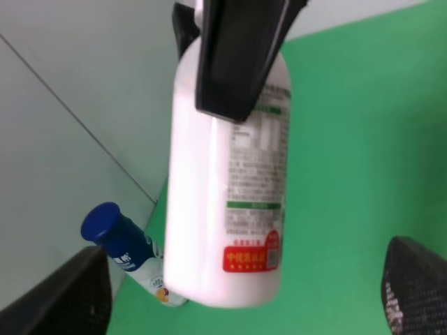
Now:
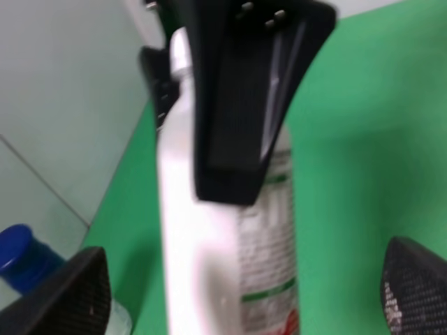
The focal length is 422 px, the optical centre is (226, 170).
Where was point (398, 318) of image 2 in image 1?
on the gripper
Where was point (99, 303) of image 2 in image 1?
on the gripper
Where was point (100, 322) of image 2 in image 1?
on the gripper
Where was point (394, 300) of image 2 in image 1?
on the gripper
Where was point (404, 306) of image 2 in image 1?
on the gripper
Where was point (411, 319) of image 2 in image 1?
on the gripper
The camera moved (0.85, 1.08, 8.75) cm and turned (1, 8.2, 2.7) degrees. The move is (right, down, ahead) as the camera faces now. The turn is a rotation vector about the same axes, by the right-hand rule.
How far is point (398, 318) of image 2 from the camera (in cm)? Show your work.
In image 1: it moves with the camera, so can't triangulate
Depth by eye ≈ 8.7 cm
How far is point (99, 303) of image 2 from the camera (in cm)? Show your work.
In image 1: it moves with the camera, so can't triangulate
Depth by eye ≈ 9.7 cm
